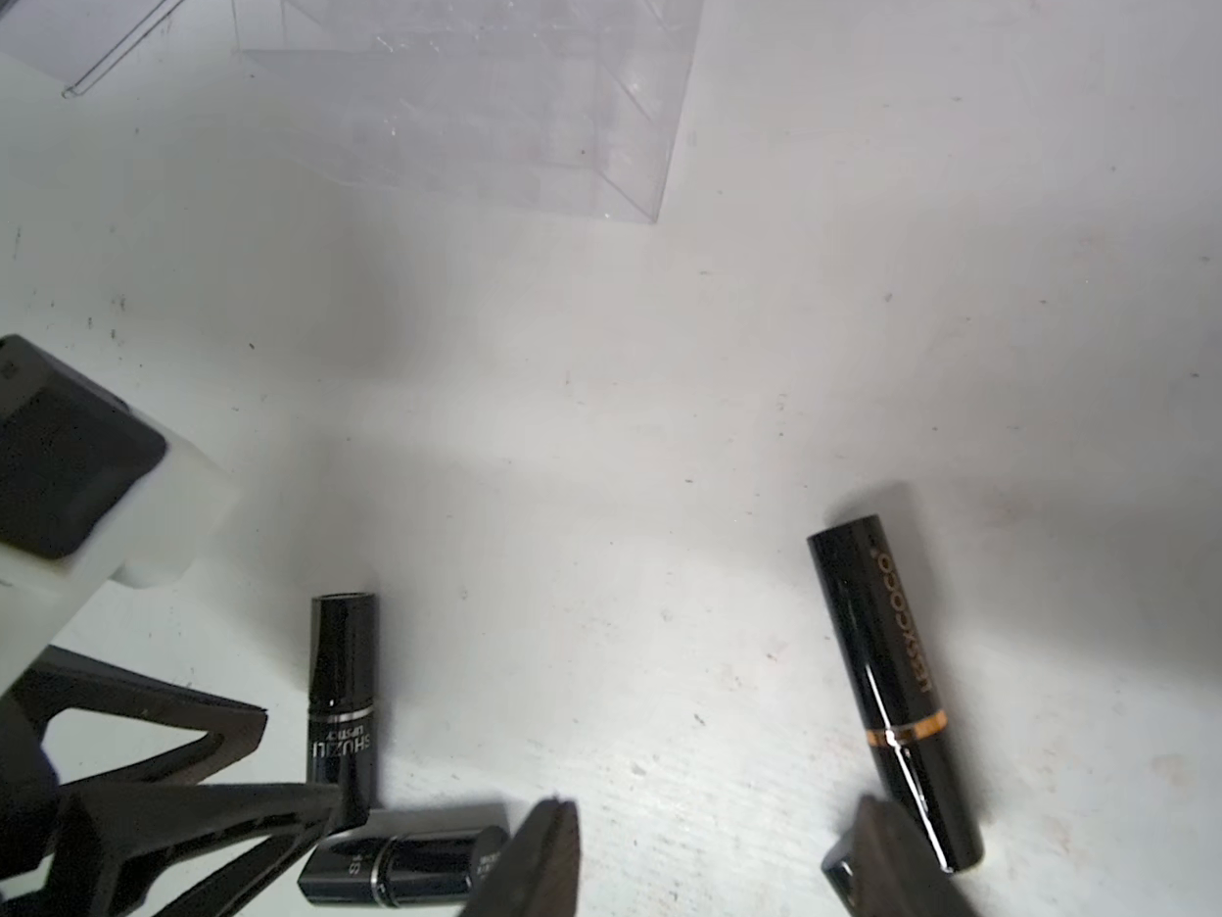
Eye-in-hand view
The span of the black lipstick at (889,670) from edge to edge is 1.8 cm.
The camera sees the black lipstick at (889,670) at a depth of 15.9 cm.
